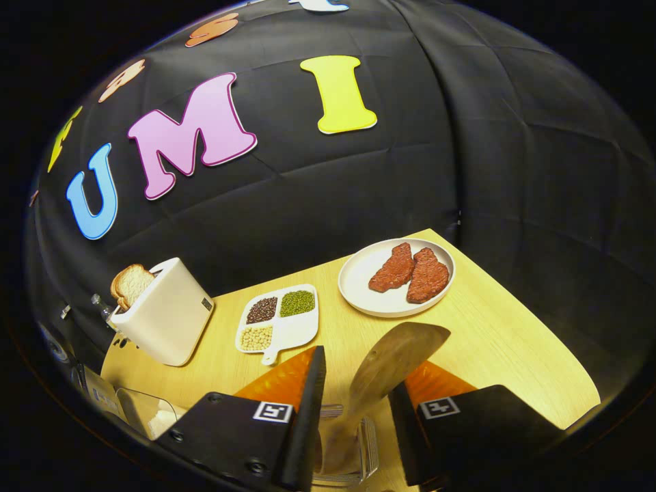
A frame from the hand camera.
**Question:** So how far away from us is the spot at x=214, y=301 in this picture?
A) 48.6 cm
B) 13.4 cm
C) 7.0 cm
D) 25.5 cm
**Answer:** A)

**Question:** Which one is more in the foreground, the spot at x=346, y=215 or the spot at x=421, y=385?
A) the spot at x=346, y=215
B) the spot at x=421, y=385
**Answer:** B)

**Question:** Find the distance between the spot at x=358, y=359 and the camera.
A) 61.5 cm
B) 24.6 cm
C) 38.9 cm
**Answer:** B)

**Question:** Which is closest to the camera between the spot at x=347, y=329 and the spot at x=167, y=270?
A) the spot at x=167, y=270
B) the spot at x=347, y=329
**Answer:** B)

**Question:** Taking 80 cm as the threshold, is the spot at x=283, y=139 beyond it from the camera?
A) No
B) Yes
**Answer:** A)

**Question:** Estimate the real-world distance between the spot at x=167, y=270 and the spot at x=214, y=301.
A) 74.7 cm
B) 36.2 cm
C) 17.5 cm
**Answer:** C)

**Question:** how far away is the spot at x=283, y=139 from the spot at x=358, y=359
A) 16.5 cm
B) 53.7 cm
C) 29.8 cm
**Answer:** B)

